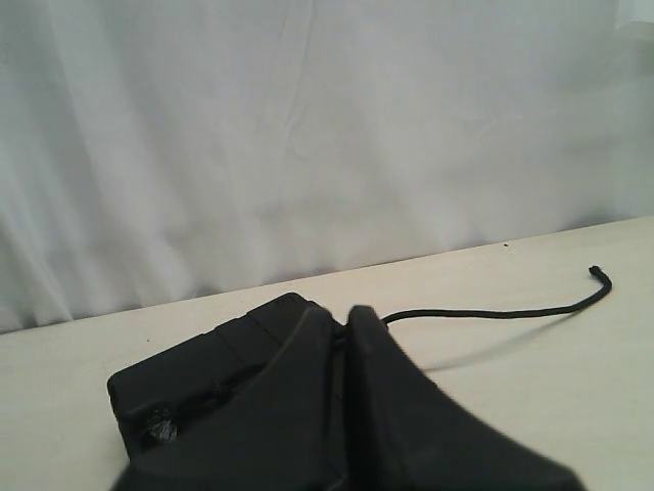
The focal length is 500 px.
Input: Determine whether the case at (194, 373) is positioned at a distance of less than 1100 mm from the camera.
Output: yes
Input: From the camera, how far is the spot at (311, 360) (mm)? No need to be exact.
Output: 89
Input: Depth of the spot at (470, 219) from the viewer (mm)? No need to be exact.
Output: 718
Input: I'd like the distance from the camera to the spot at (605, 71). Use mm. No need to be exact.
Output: 637
